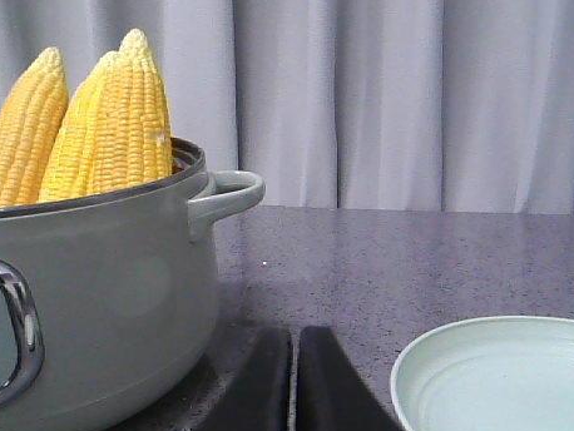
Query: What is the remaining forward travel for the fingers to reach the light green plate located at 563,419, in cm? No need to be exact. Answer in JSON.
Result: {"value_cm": 18}
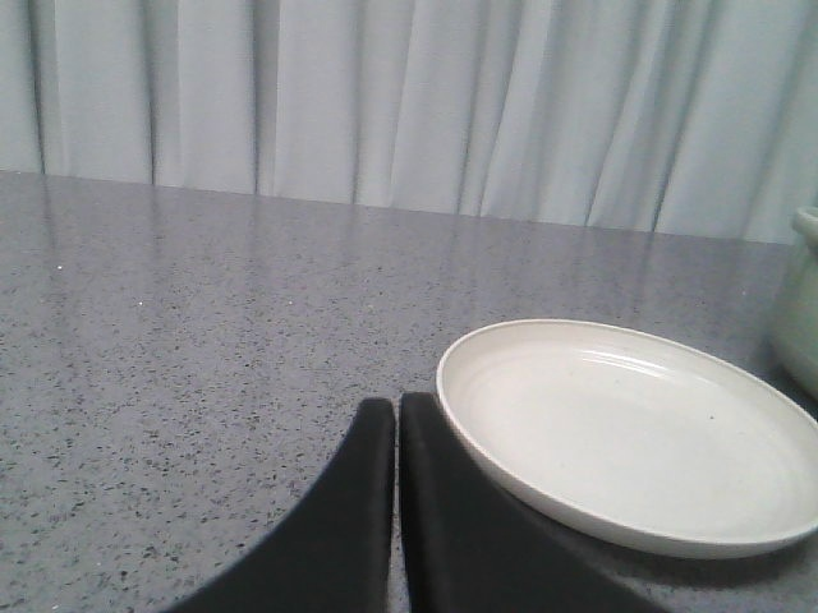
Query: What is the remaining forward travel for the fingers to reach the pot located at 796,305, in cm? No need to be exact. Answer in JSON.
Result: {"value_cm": 25}
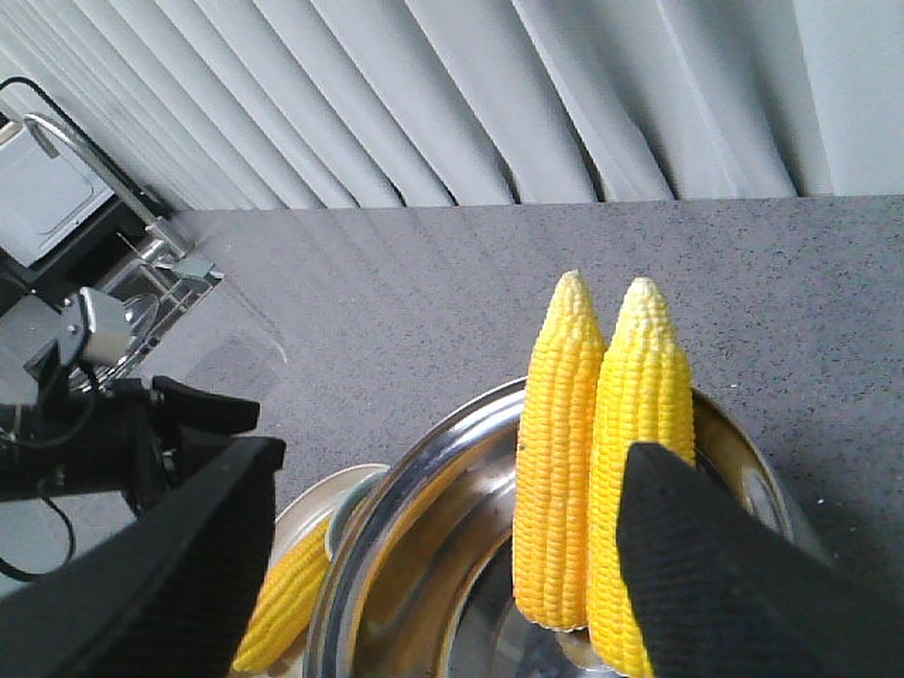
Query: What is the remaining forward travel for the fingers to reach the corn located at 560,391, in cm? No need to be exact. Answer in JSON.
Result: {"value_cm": 20}
